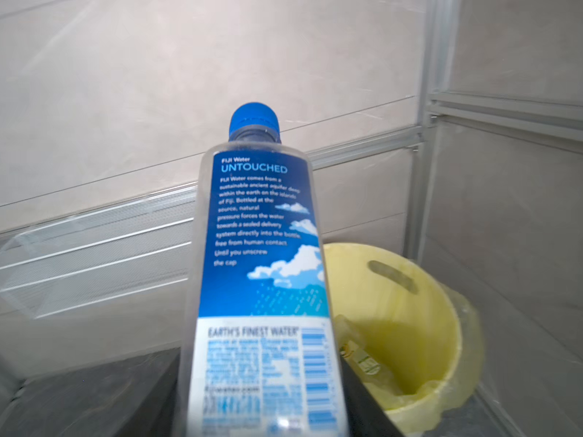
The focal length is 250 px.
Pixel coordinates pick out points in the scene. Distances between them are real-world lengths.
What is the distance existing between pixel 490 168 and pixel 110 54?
64.4cm

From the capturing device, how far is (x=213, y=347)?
0.207 ft

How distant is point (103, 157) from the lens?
428mm

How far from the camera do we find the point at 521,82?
37.0 centimetres

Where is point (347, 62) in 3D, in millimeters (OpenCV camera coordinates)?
(95, -261, 455)

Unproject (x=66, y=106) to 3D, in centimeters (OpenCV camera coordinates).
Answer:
(-39.1, -18.3, 37.7)

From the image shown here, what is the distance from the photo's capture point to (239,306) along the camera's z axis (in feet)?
0.224

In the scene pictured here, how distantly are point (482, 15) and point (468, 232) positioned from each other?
334 millimetres

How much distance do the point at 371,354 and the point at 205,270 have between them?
54.5 centimetres

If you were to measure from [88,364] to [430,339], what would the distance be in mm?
855

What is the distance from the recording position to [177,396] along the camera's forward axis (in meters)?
0.063

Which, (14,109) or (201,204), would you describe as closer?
(201,204)

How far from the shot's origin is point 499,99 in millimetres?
391

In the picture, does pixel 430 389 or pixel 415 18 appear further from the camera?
pixel 415 18

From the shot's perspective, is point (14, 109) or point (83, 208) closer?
point (14, 109)

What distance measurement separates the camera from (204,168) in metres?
0.096

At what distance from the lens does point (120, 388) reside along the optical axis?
0.572 m

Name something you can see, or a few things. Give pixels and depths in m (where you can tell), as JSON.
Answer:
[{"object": "wire basket", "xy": [87, 260]}, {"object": "bottle", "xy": [257, 265], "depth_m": 0.075}]
